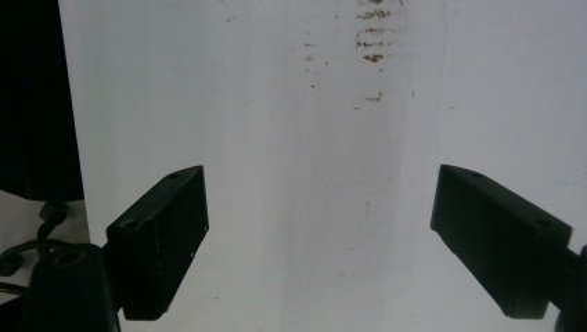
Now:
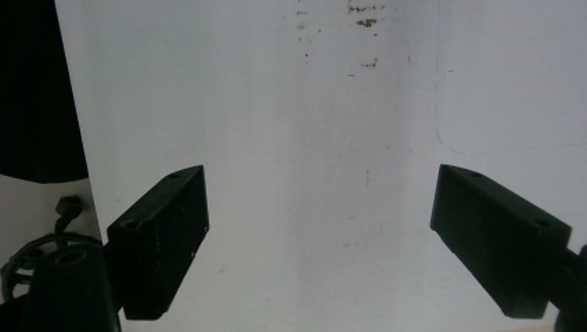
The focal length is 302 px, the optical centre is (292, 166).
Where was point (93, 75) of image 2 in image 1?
[95, 96]
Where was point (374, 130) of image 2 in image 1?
[375, 163]
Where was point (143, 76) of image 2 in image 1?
[147, 100]
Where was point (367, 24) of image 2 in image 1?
[373, 59]
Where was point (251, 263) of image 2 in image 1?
[246, 291]
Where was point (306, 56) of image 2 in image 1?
[312, 87]
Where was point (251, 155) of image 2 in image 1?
[252, 183]
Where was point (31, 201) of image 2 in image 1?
[13, 205]
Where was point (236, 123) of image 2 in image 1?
[238, 151]
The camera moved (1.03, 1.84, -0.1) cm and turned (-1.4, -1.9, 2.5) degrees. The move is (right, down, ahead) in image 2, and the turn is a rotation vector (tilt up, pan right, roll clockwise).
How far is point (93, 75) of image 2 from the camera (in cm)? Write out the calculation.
In image 1: (95, 96)
Lens distortion: small
Corrected for the turn = (95, 96) rotated by (1.4, 1.9, -2.5) degrees = (105, 98)
Parallax in y = 98 - 75 = 23 px
Pixels from centre = 98 - 166 = -68 px
Depth = (focal length * move down - pixels from centre * move ahead) / parallax = (302 * 1.84 - (-68) * (-0.1)) / 23 = (555.68 - 6.8) / 23 = 548.88 / 23 = 23.9 cm
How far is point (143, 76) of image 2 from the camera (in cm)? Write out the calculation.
In image 1: (147, 100)
Lens distortion: small
Corrected for the turn = (147, 100) rotated by (1.4, 1.9, -2.5) degrees = (156, 99)
Parallax in y = 99 - 76 = 23 px
Pixels from centre = 99 - 166 = -67 px
Depth = (focal length * move down - pixels from centre * move ahead) / parallax = (302 * 1.84 - (-67) * (-0.1)) / 23 = (555.68 - 6.7) / 23 = 548.98 / 23 = 23.9 cm
